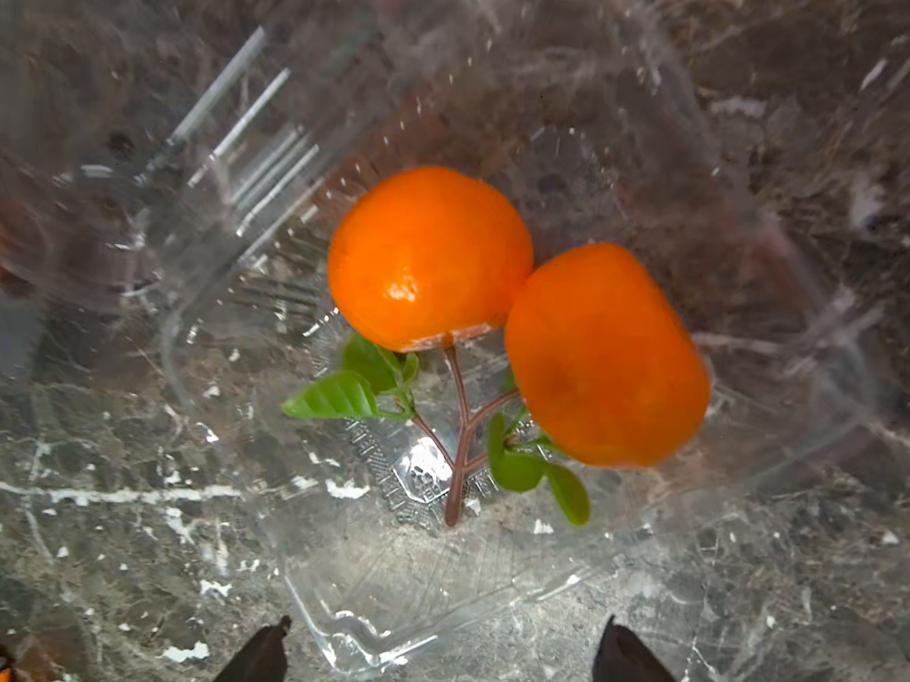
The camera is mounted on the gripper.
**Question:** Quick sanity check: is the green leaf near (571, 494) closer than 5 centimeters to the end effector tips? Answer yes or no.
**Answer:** no

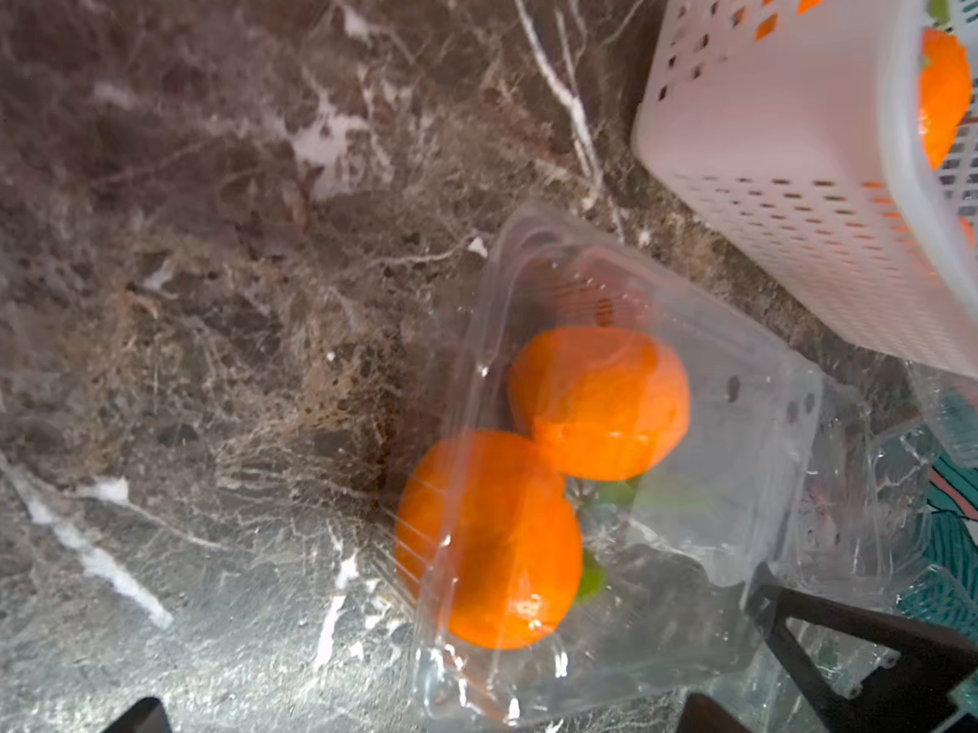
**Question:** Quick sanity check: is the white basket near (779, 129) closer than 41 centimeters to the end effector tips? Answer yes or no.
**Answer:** yes

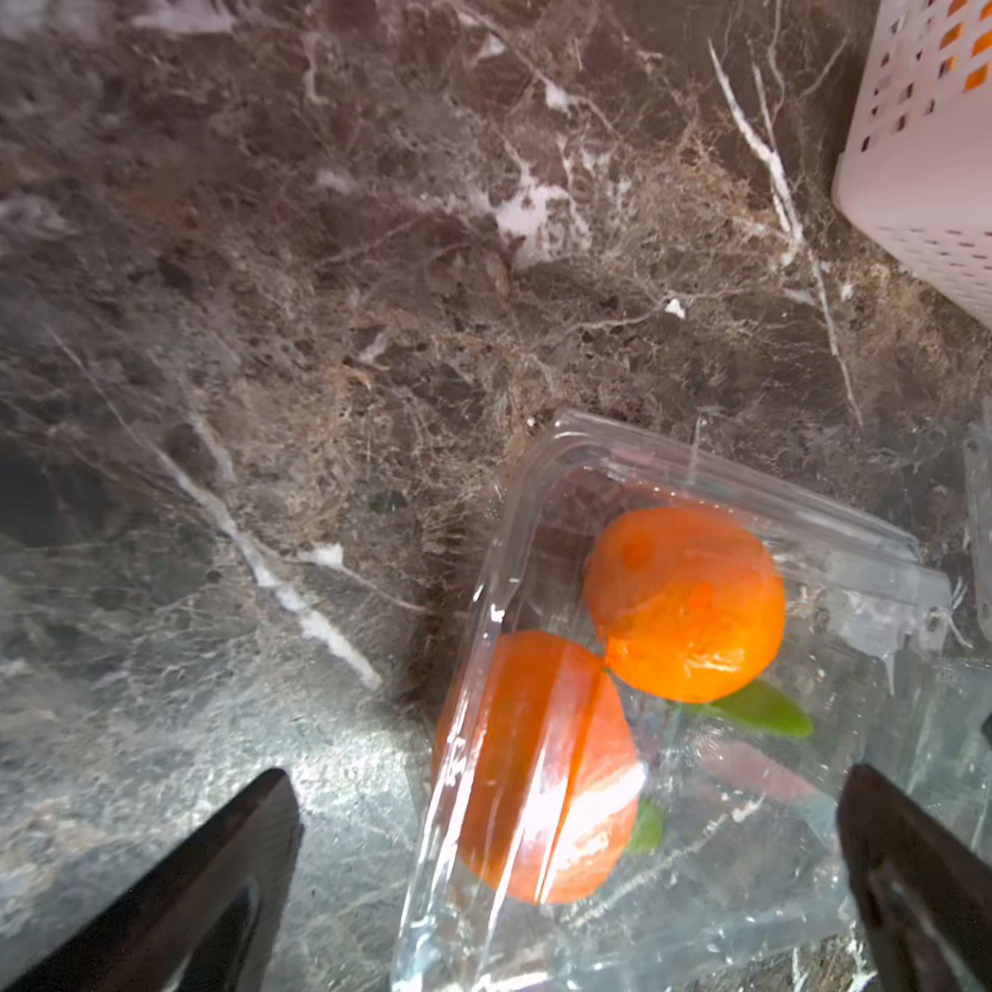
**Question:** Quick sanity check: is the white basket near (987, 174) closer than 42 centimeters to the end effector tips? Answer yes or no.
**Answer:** yes

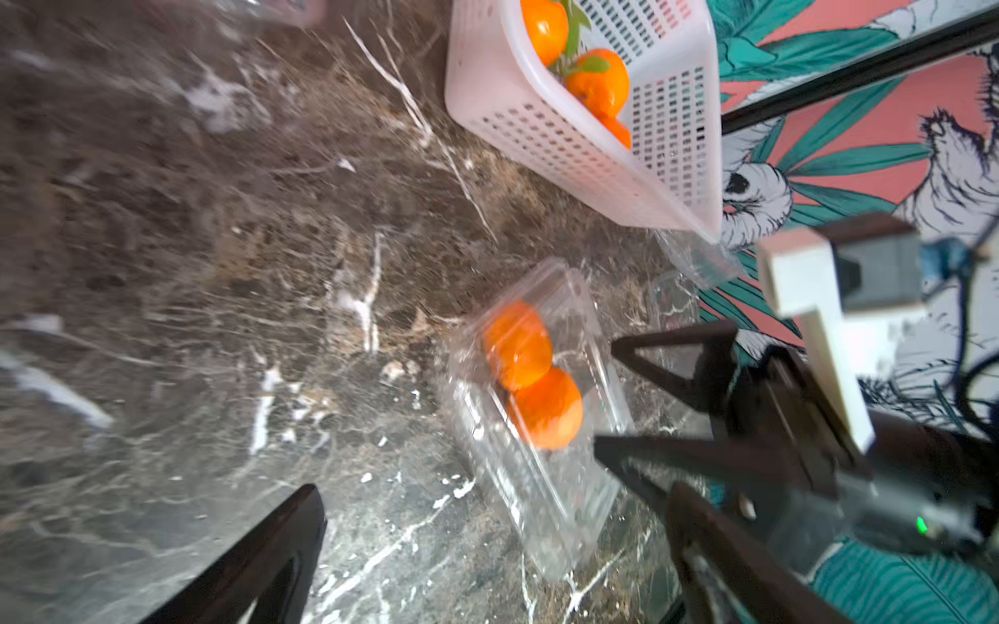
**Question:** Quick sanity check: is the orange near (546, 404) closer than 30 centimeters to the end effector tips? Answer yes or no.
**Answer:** yes

